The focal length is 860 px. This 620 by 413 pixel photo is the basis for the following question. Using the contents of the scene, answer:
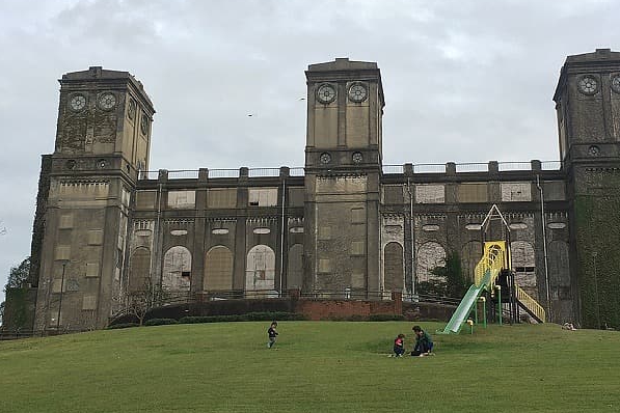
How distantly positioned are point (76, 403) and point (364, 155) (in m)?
40.4

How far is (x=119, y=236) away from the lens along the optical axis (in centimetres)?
6048

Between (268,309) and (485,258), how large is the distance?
13544 mm

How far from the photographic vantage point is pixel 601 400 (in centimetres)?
1911

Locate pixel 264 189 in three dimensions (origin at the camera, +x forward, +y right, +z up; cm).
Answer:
(6243, -330, 124)

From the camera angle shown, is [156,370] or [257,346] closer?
[156,370]

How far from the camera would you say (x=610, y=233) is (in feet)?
179

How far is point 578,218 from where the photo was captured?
5540 cm

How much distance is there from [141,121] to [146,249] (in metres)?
10.2

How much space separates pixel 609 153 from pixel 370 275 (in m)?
17.8

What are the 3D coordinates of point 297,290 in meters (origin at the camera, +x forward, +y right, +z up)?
(50.86, -0.73, -4.92)

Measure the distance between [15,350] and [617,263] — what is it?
36181 millimetres

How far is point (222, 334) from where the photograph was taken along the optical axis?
37.0 m

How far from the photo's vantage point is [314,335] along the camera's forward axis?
35.5m

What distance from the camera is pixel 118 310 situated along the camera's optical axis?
58.8 m

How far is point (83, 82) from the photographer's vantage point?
6236 centimetres

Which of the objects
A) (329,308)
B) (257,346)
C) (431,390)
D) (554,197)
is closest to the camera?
(431,390)

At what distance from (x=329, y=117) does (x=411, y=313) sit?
16975 mm

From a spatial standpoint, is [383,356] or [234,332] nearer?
[383,356]

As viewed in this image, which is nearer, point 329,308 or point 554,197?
point 329,308

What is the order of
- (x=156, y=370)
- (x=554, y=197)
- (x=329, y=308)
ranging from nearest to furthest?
(x=156, y=370)
(x=329, y=308)
(x=554, y=197)

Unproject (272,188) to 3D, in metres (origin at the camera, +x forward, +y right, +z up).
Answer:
(62.34, -2.69, 1.31)

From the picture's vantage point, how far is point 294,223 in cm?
6142
